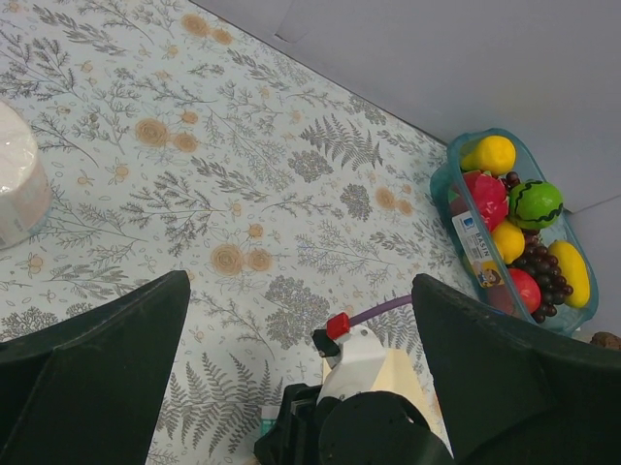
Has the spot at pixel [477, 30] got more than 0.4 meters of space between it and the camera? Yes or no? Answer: Yes.
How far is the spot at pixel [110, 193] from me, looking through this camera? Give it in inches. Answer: 16.5
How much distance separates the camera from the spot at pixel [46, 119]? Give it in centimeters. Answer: 41.2
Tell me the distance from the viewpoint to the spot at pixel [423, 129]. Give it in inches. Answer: 29.1
